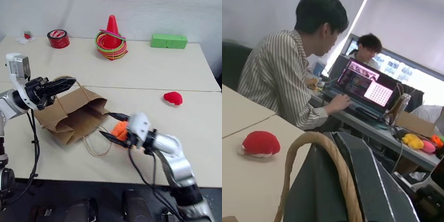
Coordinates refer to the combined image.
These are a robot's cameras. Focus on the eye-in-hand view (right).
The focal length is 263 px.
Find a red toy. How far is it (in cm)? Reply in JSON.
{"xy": [260, 143], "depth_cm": 49.4}
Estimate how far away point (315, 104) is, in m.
1.314
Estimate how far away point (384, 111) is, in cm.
139.8
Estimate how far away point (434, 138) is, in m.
1.284
